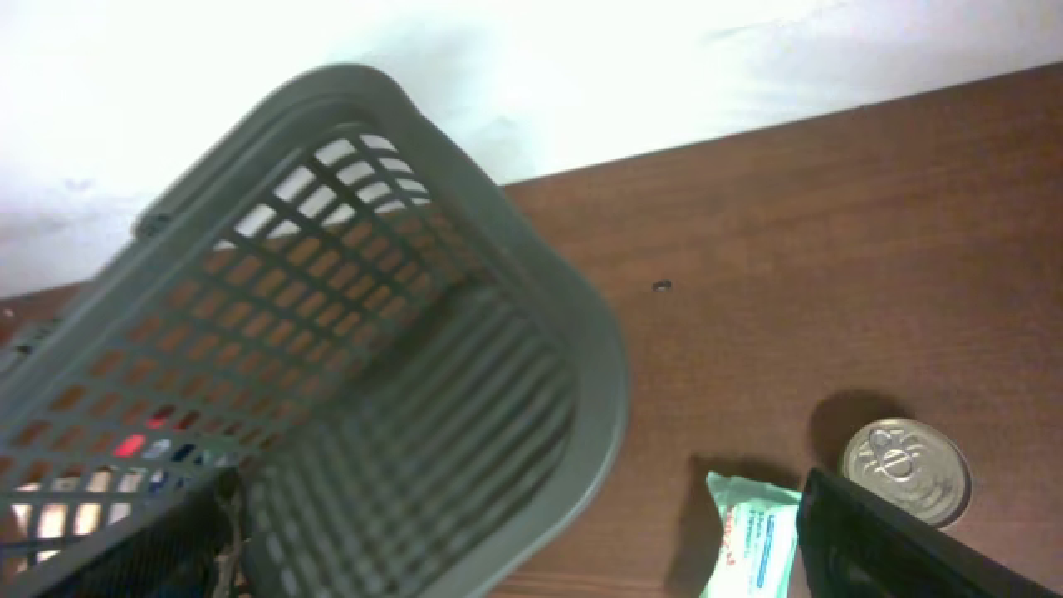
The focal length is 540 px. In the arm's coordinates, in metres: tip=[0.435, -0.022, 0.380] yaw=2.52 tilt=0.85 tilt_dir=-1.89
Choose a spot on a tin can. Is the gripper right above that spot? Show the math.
Tin can: pixel (902, 459)
Spot straight below the gripper: (677, 505)
Error right in the image ≈ 0.157 m
Error up in the image ≈ 0.030 m
Image right, in the arm's axes = (cos(yaw), sin(yaw)) = (cos(2.52), sin(2.52)) = (-0.813, 0.582)
Image up, in the arm's axes = (-sin(yaw), cos(yaw)) = (-0.582, -0.813)
Move = error right * image right + error up * image up = 0.157 * (-0.813, 0.582) + 0.030 * (-0.582, -0.813) = (-0.145, 0.067) m
Target = tip + move = (0.435, -0.022) + (-0.145, 0.067) = (0.290, 0.045) m
Length of the move = sqrt((-0.145)^2 + 0.067^2) = 0.160 m
Lined up (within 0.02 m)? 0.160 >= 0.02, so no
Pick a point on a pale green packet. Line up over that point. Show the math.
Pale green packet: pixel (754, 504)
Spot straight below the gripper: (677, 505)
Error right in the image ≈ 0.056 m
Error up in the image ≈ 0.001 m
Image right, in the arm's axes = (cos(yaw), sin(yaw)) = (cos(2.52), sin(2.52)) = (-0.813, 0.582)
Image up, in the arm's axes = (-sin(yaw), cos(yaw)) = (-0.582, -0.813)
Move = error right * image right + error up * image up = 0.056 * (-0.813, 0.582) + 0.001 * (-0.582, -0.813) = (-0.046, 0.032) m
Target = tip + move = (0.435, -0.022) + (-0.046, 0.032) = (0.389, 0.010) m
Length of the move = sqrt((-0.046)^2 + 0.032^2) = 0.056 m
Lined up before the move (within 0.02 m)? 0.056 >= 0.02, so no
